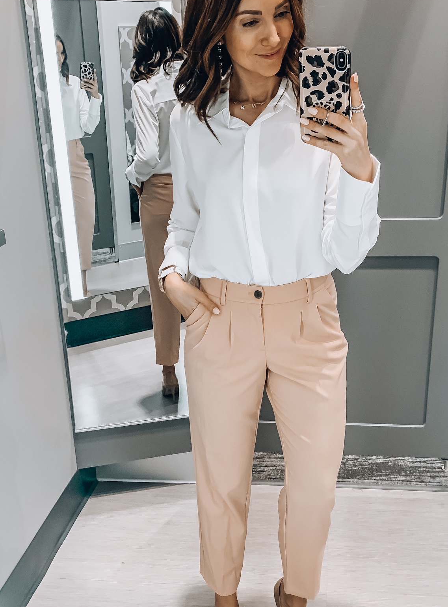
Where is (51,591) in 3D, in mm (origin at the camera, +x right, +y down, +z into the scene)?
(-394, 658, 1419)

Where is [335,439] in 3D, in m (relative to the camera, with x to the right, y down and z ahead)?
(0.19, 0.24, 1.10)

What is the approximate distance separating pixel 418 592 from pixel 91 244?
109cm

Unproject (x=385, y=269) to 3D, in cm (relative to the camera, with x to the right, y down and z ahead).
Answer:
(42, -9, 166)

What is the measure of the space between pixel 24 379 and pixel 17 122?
55 cm

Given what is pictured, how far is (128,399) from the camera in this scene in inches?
66.5

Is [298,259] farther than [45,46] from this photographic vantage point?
No

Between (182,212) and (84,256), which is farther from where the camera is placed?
(84,256)

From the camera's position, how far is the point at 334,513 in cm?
166

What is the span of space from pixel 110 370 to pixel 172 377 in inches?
6.4

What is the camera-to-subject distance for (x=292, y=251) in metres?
1.02

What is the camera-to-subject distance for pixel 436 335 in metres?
1.69

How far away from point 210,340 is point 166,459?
83 cm

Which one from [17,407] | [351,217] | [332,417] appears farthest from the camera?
[17,407]

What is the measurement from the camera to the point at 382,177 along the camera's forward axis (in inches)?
61.9

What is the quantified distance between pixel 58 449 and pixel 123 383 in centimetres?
23

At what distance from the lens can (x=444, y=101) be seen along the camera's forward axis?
4.99 feet

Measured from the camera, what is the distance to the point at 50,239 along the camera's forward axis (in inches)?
59.7

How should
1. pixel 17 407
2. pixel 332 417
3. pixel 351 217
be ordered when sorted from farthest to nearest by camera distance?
pixel 17 407
pixel 332 417
pixel 351 217

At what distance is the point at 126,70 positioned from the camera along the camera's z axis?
1.41 m

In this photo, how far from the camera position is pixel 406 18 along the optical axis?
4.83ft

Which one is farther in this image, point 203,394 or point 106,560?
point 106,560

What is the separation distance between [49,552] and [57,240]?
76 cm
